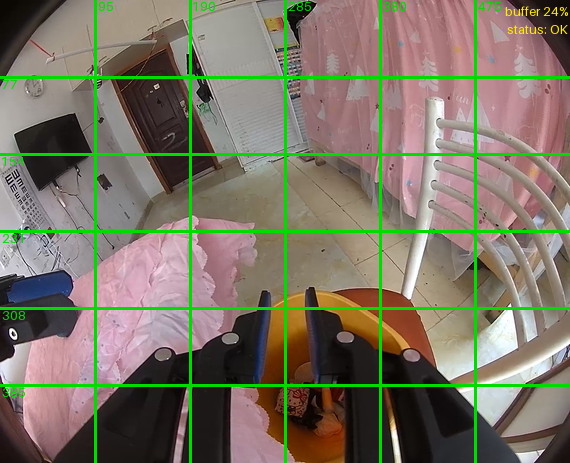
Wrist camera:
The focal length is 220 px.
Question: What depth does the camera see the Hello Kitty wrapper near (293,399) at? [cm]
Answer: Depth: 32 centimeters.

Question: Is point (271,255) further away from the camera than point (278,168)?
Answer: nope

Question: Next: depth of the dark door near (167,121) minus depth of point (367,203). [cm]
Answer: Depth difference is 85 centimeters.

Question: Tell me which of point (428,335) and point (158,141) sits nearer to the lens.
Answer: Point (428,335) is nearer.

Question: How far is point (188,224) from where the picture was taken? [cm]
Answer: Estimated at 30 centimeters.

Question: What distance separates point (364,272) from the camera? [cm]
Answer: I'd say 104 centimeters.

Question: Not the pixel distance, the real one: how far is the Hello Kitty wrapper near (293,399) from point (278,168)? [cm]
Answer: ~219 centimeters

